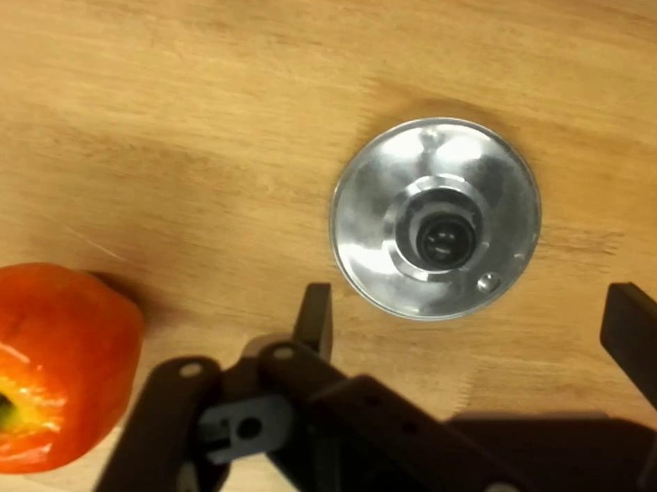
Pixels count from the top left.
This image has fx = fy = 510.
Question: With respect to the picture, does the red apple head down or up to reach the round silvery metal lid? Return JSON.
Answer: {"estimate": "up"}

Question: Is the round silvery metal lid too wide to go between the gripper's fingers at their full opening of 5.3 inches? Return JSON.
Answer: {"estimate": false}

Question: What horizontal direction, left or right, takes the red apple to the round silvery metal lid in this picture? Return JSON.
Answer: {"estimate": "right"}

